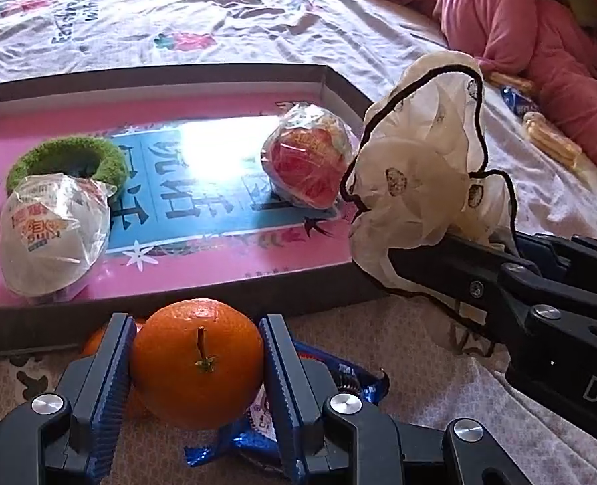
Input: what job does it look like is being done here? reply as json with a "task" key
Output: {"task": "picking up an orange fruit with a gripper, maybe to put it in the box"}
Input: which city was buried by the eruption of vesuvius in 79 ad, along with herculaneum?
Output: pompeii
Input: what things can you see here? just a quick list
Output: orange fruit, grippers, shallow box, wrapped items, green ring, sheer cloth, blue packet
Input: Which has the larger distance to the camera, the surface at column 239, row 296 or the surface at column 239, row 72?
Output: surface at column 239, row 72
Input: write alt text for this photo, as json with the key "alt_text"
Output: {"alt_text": "a black gripper holding an orange fruit in front of a shallow pink and blue box, with another gripper holding a sheer cloth on the right"}
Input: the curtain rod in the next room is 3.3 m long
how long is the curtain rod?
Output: 3.3 m
